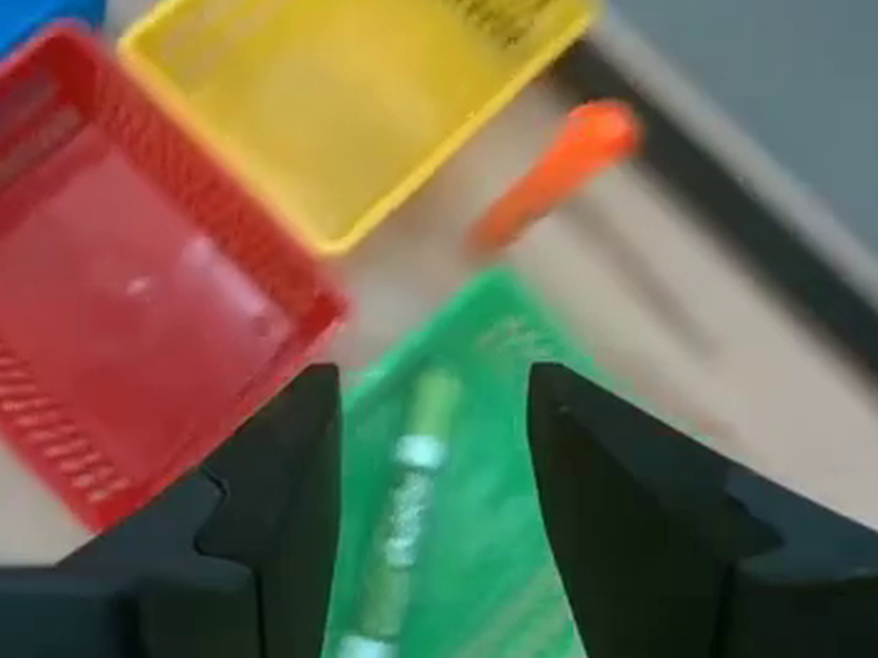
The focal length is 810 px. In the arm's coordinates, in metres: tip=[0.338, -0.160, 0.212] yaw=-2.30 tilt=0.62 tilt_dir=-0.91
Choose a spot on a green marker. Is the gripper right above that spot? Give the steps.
Green marker: at (405, 492)
Where the gripper would land: (312, 433)
Offset right in the picture ≈ 0.034 m
Offset up in the picture ≈ -0.022 m
Picture right, in the arm's axes = (cos(yaw), sin(yaw)) = (cos(-2.30), sin(-2.30)) = (-0.666, -0.746)
Picture up, in the arm's axes = (-sin(yaw), cos(yaw)) = (0.746, -0.666)
Move = offset right × picture right + offset up × picture up = 0.034 × (-0.666, -0.746) + (-0.022) × (0.746, -0.666) = (-0.039, -0.011) m
Goal = tip + move = (0.338, -0.160) + (-0.039, -0.011) = (0.299, -0.171) m
Length of the move = √((-0.039)² + (-0.011)²) = 0.041 m
Lined up (within 0.02 m)? 0.041 ≥ 0.02, so no
